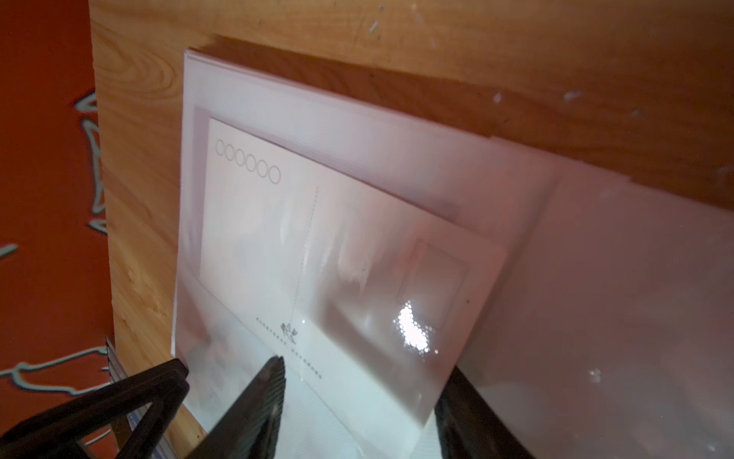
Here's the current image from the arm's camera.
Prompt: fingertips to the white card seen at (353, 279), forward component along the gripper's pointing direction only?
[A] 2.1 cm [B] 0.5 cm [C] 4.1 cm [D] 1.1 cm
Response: A

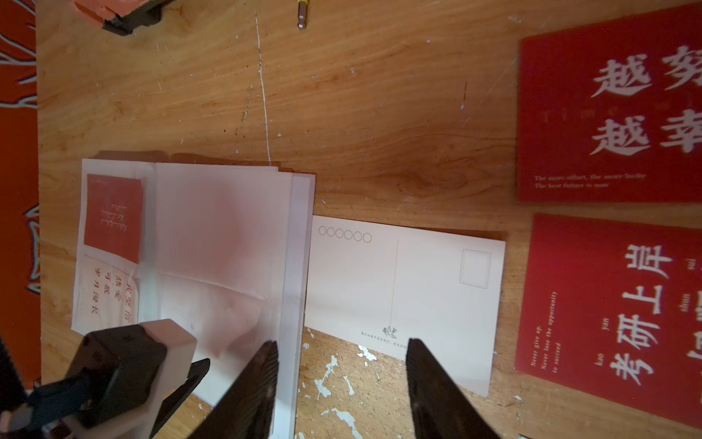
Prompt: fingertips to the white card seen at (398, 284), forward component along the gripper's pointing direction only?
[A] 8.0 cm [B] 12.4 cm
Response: A

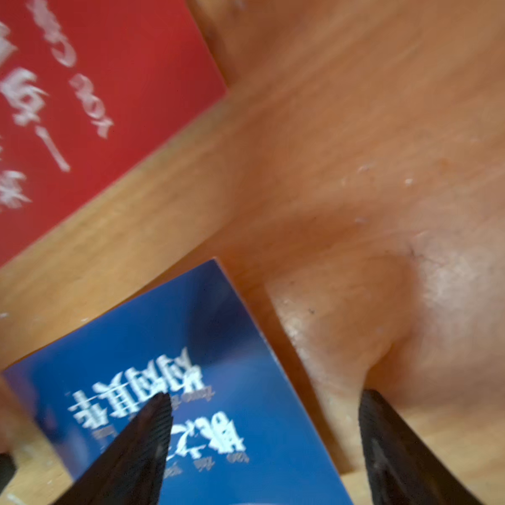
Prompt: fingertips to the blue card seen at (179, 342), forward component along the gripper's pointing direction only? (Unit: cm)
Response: 1.9 cm.

